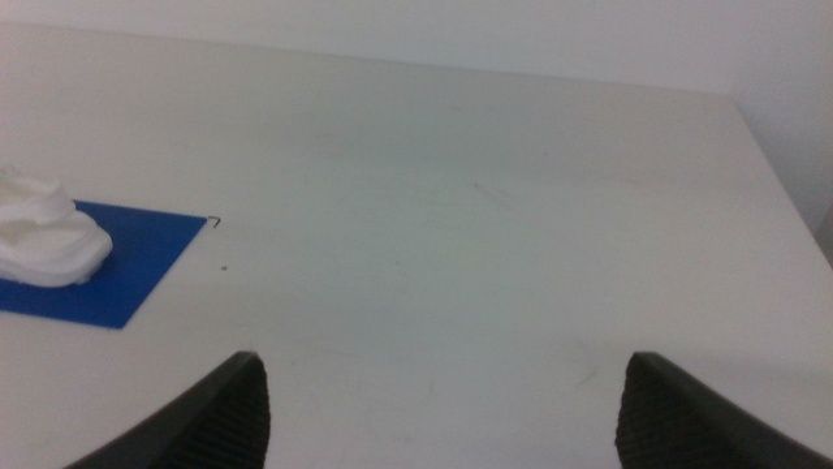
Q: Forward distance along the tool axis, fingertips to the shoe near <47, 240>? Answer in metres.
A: ~0.197 m
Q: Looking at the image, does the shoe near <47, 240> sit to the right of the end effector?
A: nope
